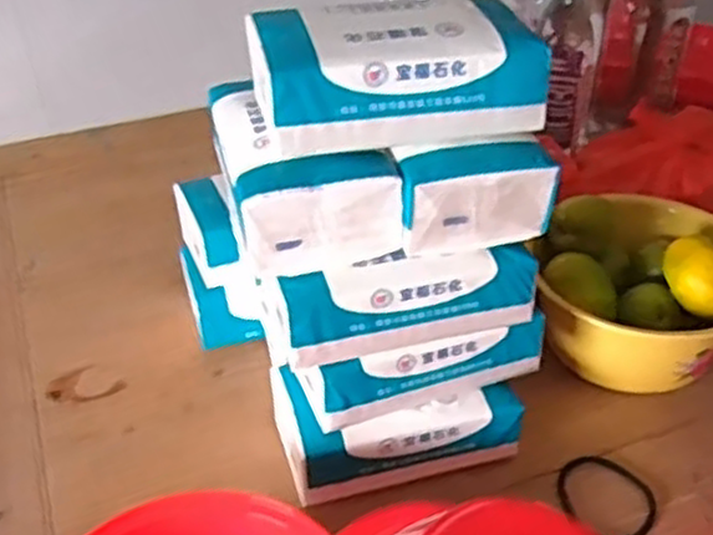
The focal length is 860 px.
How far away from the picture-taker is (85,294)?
76.9 cm

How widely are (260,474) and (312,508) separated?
53 mm

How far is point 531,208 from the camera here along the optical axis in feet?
1.66

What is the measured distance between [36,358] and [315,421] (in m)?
0.28

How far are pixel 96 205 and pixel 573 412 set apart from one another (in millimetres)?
530

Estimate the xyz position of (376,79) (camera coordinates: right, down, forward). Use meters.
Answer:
(0.011, -0.100, 0.465)

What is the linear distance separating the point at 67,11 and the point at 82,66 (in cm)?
6.2

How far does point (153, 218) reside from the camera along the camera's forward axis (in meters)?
0.86

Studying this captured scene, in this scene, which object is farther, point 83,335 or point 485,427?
point 83,335

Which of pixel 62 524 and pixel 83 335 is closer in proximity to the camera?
pixel 62 524

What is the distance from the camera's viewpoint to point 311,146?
477 mm

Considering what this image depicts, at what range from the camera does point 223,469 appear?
2.018 feet

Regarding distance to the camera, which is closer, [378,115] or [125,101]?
[378,115]

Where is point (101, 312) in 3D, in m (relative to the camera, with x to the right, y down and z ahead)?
(-0.219, 0.040, 0.749)

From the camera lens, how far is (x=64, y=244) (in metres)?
0.83

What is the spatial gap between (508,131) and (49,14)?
2.311 feet

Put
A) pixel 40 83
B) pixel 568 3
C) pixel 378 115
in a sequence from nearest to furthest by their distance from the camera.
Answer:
1. pixel 378 115
2. pixel 568 3
3. pixel 40 83

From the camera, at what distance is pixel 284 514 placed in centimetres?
47.2

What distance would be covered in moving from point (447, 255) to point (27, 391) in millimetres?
364

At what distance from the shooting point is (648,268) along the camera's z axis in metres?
0.71

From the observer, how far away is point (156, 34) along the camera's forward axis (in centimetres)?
112.3

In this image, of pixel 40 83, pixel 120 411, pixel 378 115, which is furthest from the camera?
pixel 40 83

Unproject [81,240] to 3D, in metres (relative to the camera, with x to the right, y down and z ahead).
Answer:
(-0.263, -0.025, 0.838)
